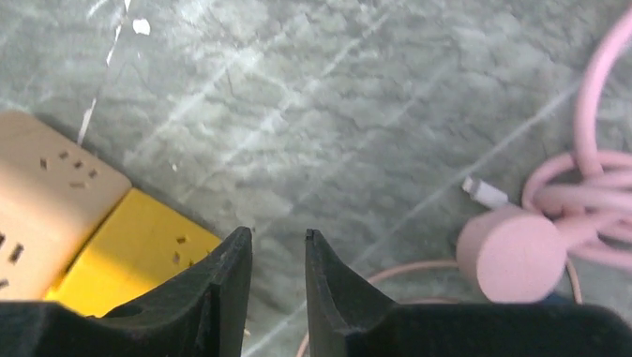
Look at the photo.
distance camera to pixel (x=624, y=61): 17.5 centimeters
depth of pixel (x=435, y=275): 19.5 centimeters
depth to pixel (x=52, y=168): 13.8 centimeters
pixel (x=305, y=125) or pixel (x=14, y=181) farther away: pixel (x=305, y=125)
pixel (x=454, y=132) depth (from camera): 18.0 centimeters
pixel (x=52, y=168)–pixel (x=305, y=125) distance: 9.9 centimeters
